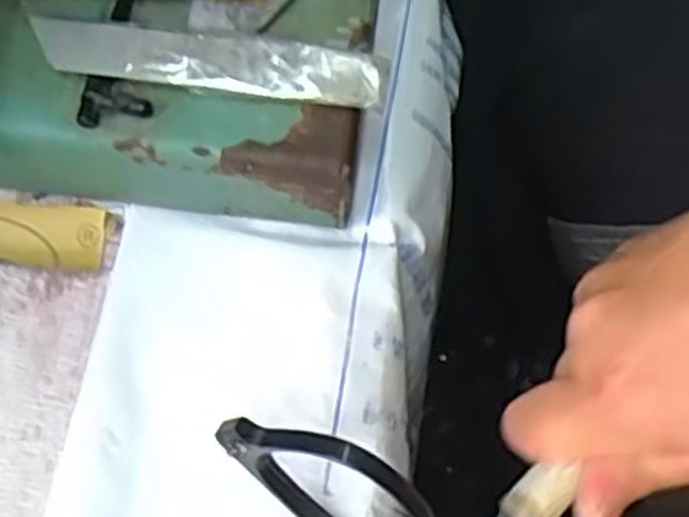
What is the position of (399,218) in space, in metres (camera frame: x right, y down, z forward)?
(0.019, -0.014, 0.319)

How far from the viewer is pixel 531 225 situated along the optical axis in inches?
19.74

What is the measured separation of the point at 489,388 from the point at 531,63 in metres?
0.34

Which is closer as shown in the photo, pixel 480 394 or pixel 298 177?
pixel 298 177

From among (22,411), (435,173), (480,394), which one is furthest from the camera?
(480,394)

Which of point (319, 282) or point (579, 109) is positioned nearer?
point (319, 282)

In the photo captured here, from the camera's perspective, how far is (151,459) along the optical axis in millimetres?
271

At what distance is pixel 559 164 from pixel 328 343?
228 millimetres

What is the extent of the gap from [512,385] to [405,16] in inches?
17.32

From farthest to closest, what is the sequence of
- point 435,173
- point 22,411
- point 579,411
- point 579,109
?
point 579,109 > point 435,173 > point 22,411 > point 579,411

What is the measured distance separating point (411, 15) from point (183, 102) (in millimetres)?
117

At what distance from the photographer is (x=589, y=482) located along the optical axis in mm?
261

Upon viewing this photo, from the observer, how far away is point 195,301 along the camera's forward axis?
0.969ft

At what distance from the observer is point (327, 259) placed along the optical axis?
0.998 feet

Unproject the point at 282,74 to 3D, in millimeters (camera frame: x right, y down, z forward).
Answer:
(-20, -58, 281)

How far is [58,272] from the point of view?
0.30m

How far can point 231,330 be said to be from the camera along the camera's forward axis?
0.953 feet

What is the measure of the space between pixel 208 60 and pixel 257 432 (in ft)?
0.38

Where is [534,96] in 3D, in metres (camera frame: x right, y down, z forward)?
(0.096, -0.082, 0.458)

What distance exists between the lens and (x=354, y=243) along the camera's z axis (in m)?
0.31

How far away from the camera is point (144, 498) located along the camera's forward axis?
0.871 feet

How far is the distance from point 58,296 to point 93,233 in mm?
25

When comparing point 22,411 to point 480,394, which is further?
point 480,394
